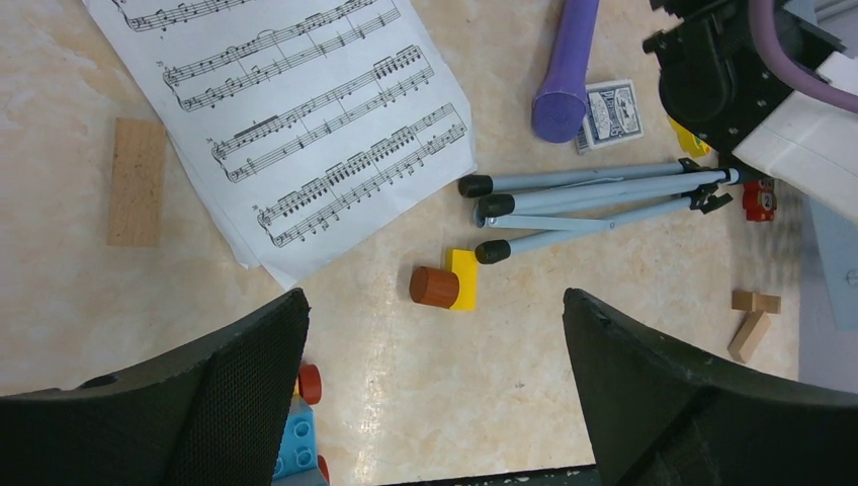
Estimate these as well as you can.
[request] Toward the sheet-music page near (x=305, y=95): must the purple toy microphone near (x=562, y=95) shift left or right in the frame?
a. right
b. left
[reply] b
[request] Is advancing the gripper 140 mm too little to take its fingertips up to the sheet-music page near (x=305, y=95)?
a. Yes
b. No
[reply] a
